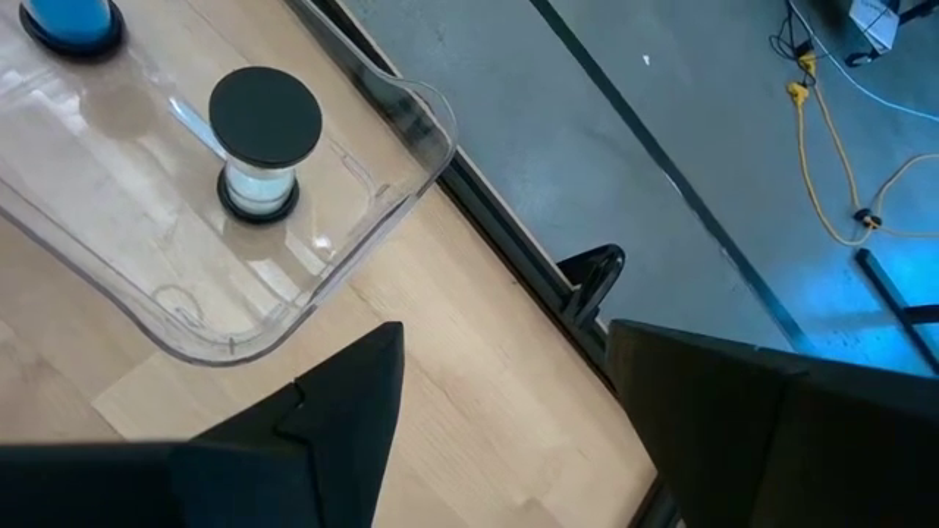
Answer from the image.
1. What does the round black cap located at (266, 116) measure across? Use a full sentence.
From the image, the width of the round black cap located at (266, 116) is estimated at 4.5 cm.
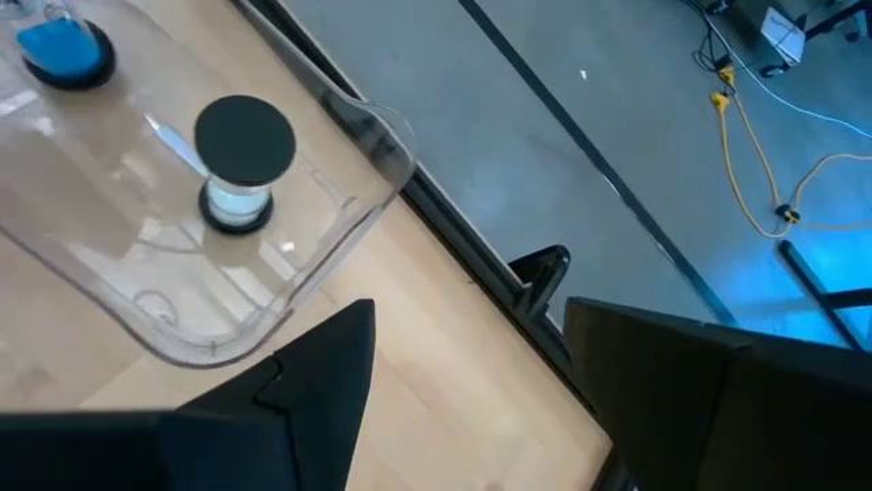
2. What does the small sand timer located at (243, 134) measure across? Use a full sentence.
From the image, the width of the small sand timer located at (243, 134) is estimated at 3.8 cm.
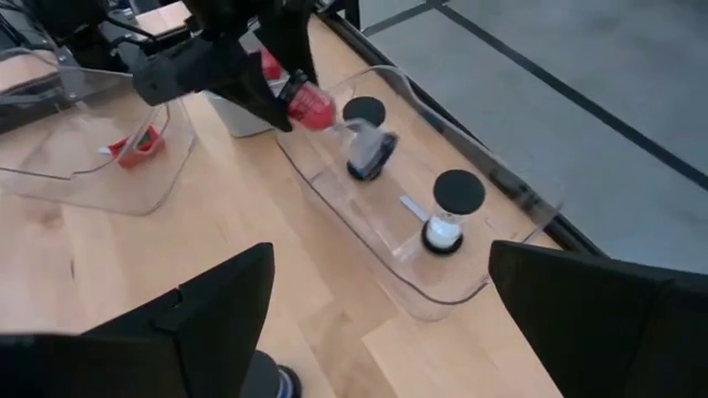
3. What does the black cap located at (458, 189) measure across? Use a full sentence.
From the image, the width of the black cap located at (458, 189) is estimated at 4.5 cm.
